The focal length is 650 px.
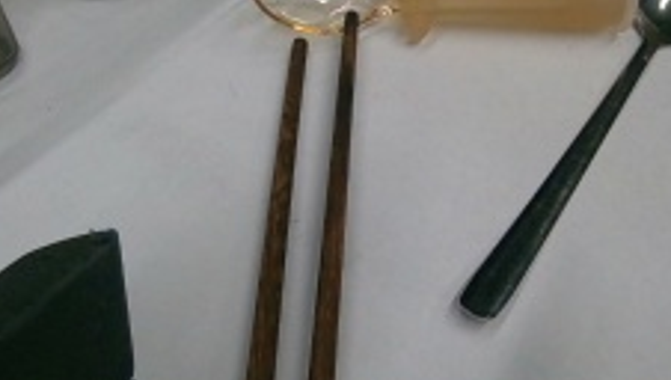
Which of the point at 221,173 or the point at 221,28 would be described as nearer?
the point at 221,173

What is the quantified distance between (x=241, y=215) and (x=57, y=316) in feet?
0.321

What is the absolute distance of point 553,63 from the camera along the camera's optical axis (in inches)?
8.32

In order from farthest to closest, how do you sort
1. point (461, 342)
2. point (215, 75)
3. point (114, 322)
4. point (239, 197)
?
point (215, 75) > point (239, 197) > point (461, 342) > point (114, 322)

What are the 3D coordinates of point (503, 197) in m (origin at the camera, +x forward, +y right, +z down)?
(0.176, 0.047, 0.002)

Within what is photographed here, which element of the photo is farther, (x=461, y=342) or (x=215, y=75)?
(x=215, y=75)

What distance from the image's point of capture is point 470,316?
0.153 meters

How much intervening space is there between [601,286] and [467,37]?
0.098 m

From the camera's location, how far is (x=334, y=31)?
0.213 meters

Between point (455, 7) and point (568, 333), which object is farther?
point (455, 7)

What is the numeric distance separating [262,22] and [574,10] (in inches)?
4.03

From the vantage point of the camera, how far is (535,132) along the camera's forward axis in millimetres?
192

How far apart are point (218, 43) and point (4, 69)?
0.202 ft

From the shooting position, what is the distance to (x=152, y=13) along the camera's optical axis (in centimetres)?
21.5

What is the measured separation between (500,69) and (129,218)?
0.402ft

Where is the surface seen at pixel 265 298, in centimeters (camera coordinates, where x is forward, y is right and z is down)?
(15.2, -1.6, 2.5)

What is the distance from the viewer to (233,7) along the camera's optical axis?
0.720 ft

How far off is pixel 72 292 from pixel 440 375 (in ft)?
0.305

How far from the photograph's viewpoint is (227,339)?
5.79 inches

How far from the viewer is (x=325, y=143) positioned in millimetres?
185

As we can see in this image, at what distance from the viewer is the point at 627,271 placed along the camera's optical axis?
0.163m

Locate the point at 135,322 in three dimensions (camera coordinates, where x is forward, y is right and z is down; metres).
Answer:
(0.148, -0.045, 0.030)

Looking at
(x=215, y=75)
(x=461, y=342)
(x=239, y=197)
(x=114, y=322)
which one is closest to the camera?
(x=114, y=322)
